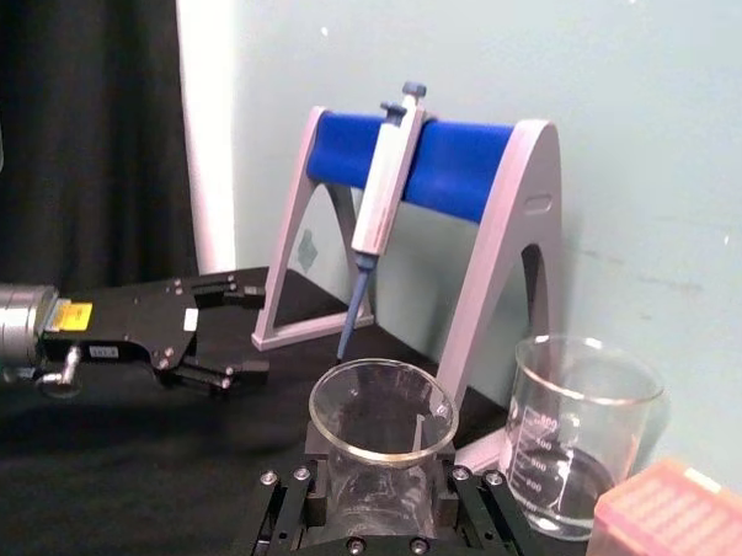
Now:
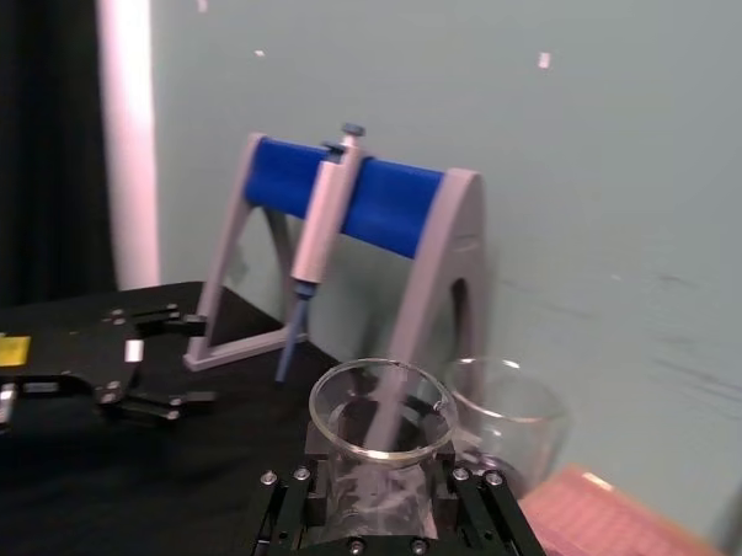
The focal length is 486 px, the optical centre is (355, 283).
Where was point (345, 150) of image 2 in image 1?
[404, 111]
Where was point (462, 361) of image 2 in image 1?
[536, 338]
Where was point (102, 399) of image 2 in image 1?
[159, 364]
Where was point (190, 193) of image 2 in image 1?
[263, 181]
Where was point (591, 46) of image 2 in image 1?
out of view
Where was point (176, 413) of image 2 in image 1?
[229, 382]
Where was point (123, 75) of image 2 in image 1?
[200, 69]
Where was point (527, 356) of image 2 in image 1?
[610, 333]
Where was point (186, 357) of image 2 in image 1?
[253, 336]
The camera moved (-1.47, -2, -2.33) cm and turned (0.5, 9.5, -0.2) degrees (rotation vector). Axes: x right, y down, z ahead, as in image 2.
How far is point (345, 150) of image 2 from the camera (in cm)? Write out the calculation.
In image 1: (404, 111)
Lens distortion: small
Corrected for the turn = (404, 111) rotated by (-0.5, -9.5, 0.2) degrees = (324, 116)
Parallax in y = 116 - 150 = -34 px
Pixels from centre = 116 - 283 = -167 px
Depth = (focal length × move down - pixels from centre × move ahead) / parallax = (486 × (-2) - (-167) × (-2.33)) / (-34) = (-972 - 389.11) / (-34) = -1361.11 / (-34) = 40.0 cm
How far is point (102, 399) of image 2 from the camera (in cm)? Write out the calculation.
In image 1: (159, 364)
Lens distortion: small
Corrected for the turn = (159, 364) rotated by (-0.5, -9.5, 0.2) degrees = (57, 375)
Parallax in x = 57 - 102 = -45 px
Pixels from centre = 57 - 355 = -298 px
Depth = (focal length × move right - pixels from centre × move ahead) / parallax = (486 × (-1.47) - (-298) × (-2.33)) / (-45) = (-714.42 - 694.34) / (-45) = -1408.76 / (-45) = 31.3 cm
